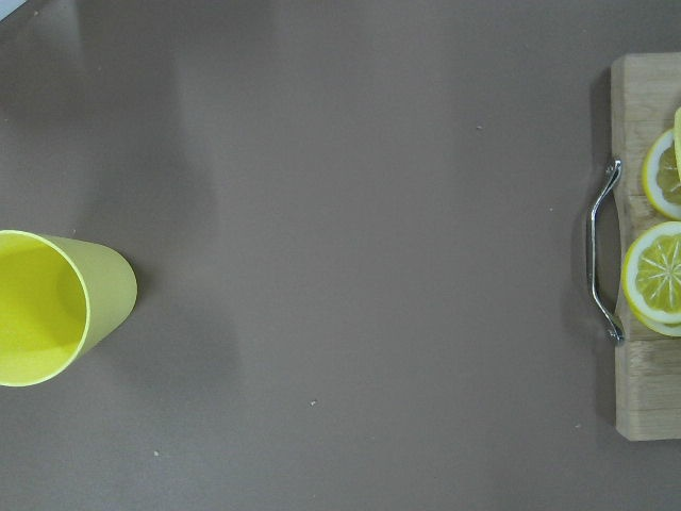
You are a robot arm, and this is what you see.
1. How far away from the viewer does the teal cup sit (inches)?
Not found
